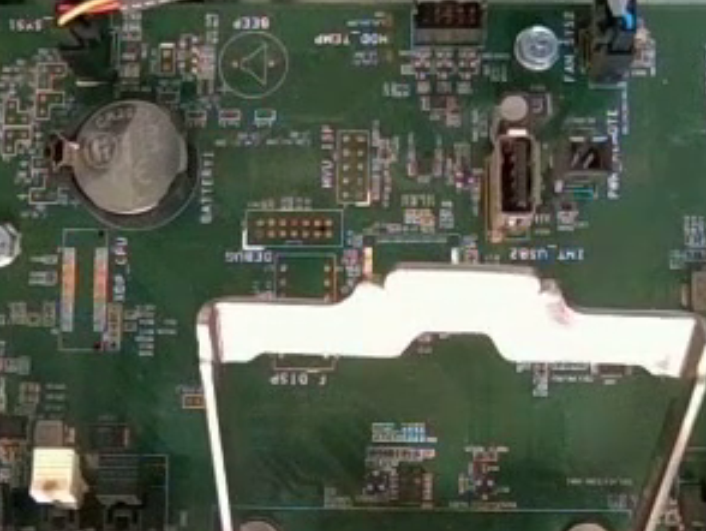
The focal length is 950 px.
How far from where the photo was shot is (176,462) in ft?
0.53

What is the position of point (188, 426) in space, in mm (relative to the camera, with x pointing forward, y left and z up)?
(161, 28, -28)

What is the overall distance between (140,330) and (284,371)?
26 millimetres

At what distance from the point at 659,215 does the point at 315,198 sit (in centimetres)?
6.0

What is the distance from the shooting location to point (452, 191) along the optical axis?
0.17 m

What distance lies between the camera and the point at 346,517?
6.19 inches

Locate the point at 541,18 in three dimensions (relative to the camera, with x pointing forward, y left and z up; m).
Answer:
(0.175, -0.033, 0.043)

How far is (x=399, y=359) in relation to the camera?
16.5cm

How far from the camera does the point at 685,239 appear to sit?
0.17 m

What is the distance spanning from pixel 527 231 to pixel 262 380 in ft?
0.17

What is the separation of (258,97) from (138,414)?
60mm

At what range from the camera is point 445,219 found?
0.17 metres

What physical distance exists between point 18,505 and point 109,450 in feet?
0.07

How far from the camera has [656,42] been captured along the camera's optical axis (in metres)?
0.17

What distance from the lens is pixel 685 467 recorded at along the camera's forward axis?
6.17 inches

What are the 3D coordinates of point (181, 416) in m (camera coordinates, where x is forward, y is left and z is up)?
(0.162, 0.030, -0.026)

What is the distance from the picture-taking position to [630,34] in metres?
0.16

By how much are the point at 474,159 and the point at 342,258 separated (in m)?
0.03
